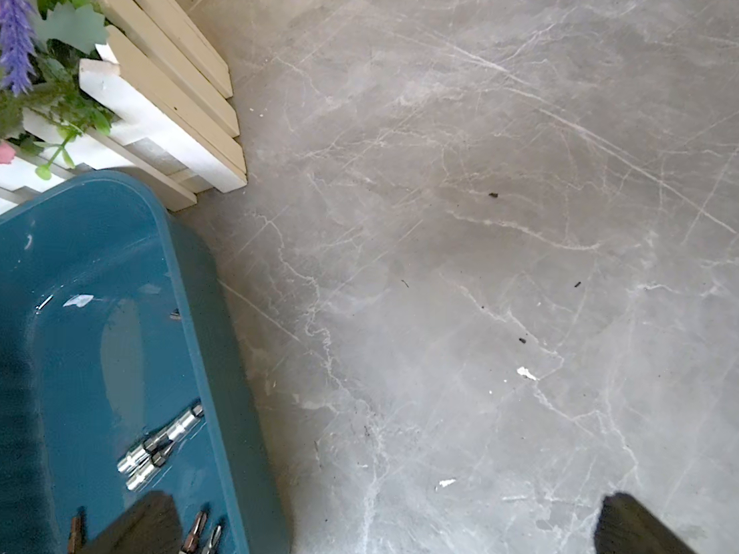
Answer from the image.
Projected onto the approach axis, the distance from the fingertips to the glossy teal plastic storage box at (69, 328) comes to 184 mm.
Measured sideways from the fingers, the position of the glossy teal plastic storage box at (69, 328) is 209 mm left.
